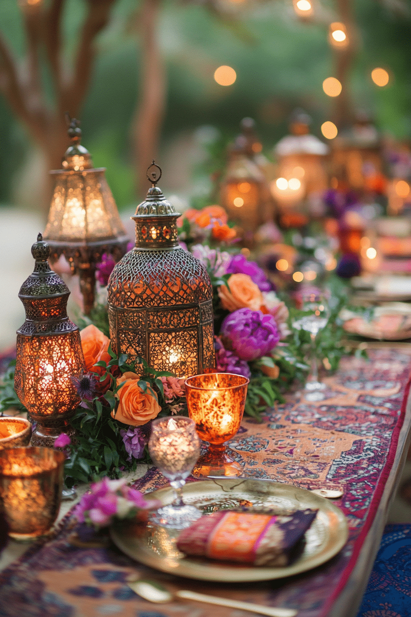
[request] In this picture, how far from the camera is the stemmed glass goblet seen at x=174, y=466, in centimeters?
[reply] It's 138.7 cm away.
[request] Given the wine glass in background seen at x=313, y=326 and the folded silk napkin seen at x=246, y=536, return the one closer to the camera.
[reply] The folded silk napkin sits closer.
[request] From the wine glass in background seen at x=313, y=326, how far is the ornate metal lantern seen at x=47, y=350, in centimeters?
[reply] roughly 67.9 cm
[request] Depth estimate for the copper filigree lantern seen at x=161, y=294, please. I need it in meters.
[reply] I'd estimate 1.649 m.
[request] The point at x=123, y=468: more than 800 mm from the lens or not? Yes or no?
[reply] yes
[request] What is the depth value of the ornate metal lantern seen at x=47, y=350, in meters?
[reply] I'd say 1.553 m.
